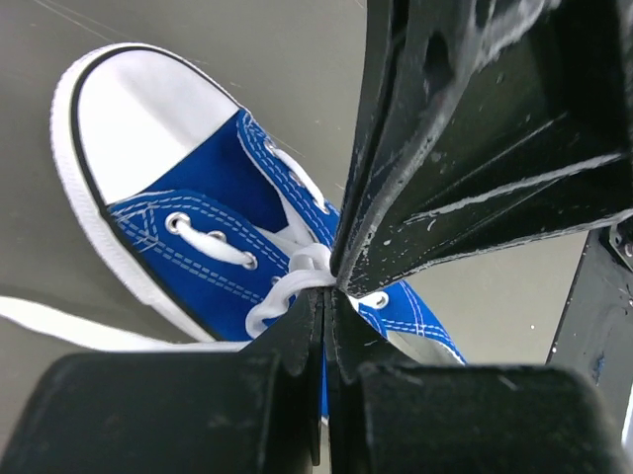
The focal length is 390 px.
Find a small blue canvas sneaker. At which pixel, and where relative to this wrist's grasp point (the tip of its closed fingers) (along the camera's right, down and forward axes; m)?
(198,223), offset (-0.051, -0.025, 0.008)

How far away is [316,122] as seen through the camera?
23.6 cm

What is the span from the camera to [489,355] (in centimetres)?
28.6

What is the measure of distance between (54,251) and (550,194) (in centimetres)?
18.6

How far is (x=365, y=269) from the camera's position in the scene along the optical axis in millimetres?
109

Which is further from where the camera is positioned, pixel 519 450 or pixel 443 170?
pixel 443 170

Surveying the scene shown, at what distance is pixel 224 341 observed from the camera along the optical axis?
16.7 cm

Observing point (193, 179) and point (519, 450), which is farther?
point (193, 179)

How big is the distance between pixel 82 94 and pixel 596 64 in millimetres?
158

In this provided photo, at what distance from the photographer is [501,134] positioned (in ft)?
0.27

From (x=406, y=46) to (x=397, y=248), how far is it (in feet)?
0.17

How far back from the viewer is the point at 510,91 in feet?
0.24

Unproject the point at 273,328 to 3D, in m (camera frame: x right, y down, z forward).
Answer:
(-0.012, 0.022, 0.094)

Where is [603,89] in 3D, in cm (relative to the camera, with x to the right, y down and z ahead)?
(4.9, -2.6, 6.7)

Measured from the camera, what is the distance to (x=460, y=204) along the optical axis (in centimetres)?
9.1

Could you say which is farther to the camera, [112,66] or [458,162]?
[112,66]

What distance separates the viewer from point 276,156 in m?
0.17

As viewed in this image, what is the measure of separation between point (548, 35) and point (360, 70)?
0.21 metres
